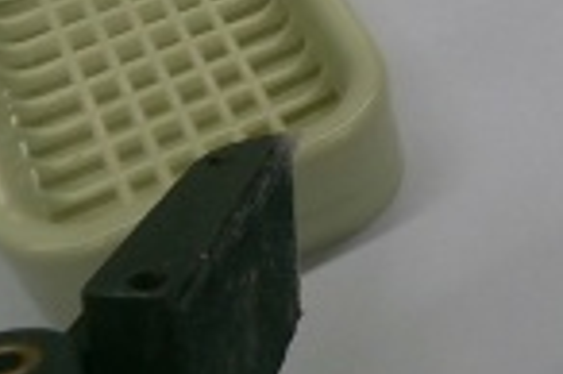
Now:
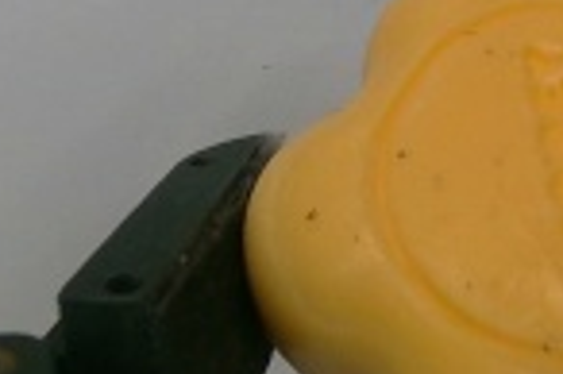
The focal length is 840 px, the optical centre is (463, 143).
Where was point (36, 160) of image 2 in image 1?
out of view
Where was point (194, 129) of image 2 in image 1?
out of view
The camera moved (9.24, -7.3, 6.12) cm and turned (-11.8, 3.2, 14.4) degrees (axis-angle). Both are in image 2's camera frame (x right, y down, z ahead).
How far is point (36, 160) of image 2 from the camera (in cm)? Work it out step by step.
Same point in image 1: out of view, so can't triangulate
Estimated depth ≈ 15.1 cm
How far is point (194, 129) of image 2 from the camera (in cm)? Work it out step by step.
Same point in image 1: out of view, so can't triangulate
Estimated depth ≈ 15.1 cm
